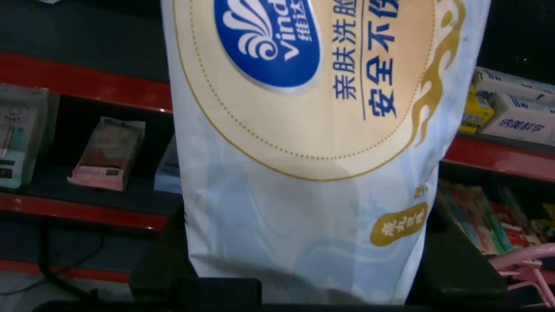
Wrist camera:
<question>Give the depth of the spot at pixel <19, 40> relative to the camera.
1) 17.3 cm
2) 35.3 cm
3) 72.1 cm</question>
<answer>2) 35.3 cm</answer>
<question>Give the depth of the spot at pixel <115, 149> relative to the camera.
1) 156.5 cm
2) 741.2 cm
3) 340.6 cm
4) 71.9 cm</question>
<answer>4) 71.9 cm</answer>
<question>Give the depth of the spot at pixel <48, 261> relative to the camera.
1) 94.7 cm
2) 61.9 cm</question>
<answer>1) 94.7 cm</answer>
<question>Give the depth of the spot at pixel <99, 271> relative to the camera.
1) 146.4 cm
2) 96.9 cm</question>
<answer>2) 96.9 cm</answer>
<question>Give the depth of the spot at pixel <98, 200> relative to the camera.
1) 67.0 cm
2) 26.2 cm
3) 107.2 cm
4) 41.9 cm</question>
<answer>1) 67.0 cm</answer>
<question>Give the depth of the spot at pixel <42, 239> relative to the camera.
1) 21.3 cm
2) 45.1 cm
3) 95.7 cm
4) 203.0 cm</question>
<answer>3) 95.7 cm</answer>
